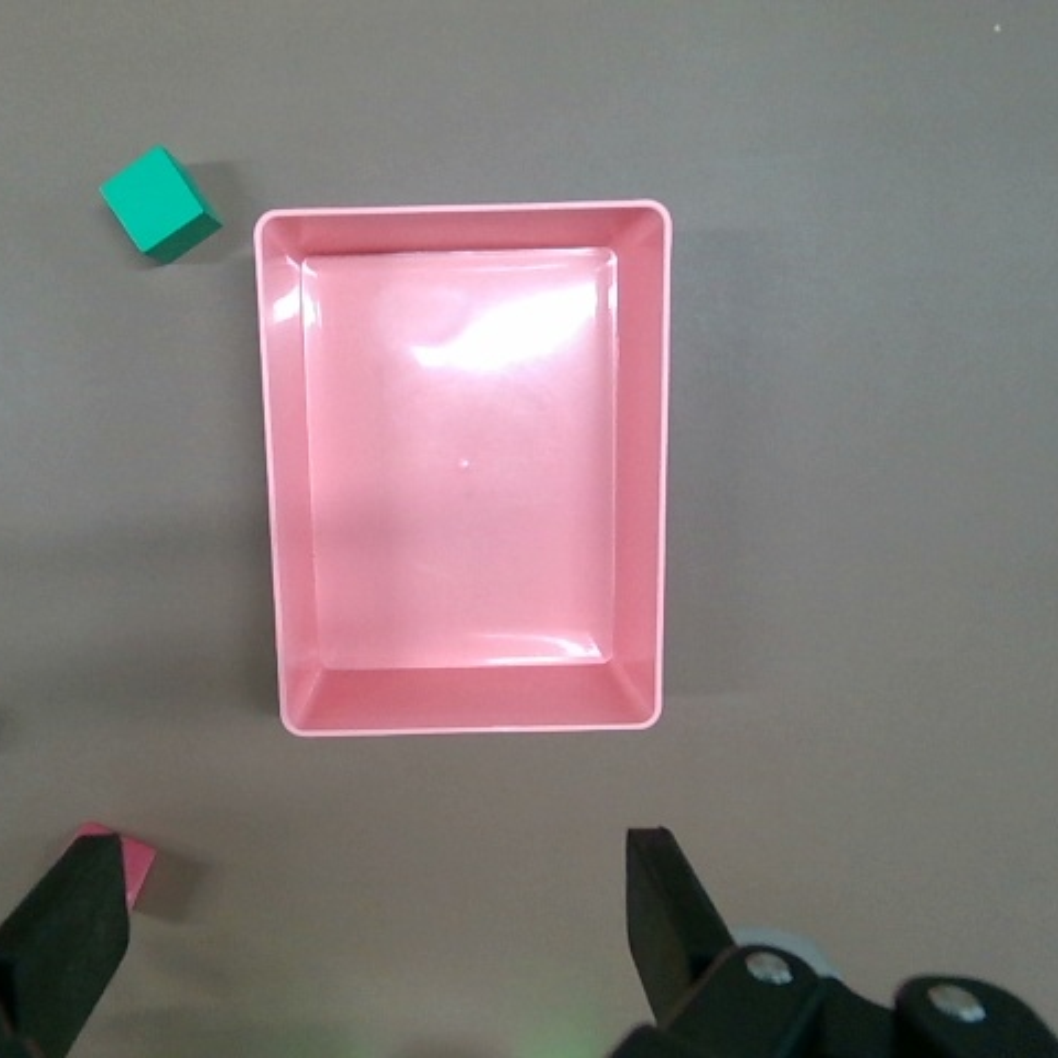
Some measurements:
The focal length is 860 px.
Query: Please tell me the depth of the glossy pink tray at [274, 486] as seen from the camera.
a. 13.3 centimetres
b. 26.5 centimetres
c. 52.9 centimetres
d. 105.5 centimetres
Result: c
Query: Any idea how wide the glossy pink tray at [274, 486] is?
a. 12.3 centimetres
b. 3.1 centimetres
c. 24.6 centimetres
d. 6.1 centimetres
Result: c
